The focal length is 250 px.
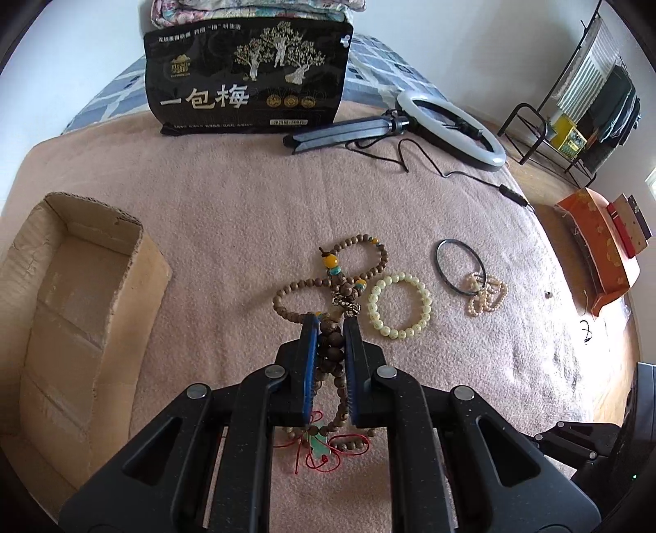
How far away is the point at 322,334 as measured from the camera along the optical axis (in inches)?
4.62

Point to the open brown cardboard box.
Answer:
[62,295]

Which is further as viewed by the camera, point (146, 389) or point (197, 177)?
point (197, 177)

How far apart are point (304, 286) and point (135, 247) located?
0.128 m

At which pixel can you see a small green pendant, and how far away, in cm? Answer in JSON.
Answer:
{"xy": [318, 447], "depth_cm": 13.3}

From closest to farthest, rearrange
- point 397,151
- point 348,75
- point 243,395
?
point 243,395 → point 397,151 → point 348,75

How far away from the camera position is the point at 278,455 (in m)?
0.131

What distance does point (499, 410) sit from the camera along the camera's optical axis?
17.2cm

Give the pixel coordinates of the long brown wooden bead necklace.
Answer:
(332, 287)

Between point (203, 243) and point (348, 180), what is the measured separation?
16.6 centimetres

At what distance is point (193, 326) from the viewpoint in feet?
0.537

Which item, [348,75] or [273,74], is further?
[348,75]

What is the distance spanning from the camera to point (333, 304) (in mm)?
196

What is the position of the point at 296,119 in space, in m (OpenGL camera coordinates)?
(-0.039, 0.169, -0.273)

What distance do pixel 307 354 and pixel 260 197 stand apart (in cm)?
18.4

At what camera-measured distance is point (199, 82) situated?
20.5 centimetres

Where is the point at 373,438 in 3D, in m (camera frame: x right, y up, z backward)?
(0.033, -0.132, -0.149)

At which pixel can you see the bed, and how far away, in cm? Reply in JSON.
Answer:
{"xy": [205, 213], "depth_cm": 21.2}

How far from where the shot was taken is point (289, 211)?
0.233 meters

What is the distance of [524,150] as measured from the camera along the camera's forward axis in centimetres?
139.5

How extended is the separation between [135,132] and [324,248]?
1.062 ft
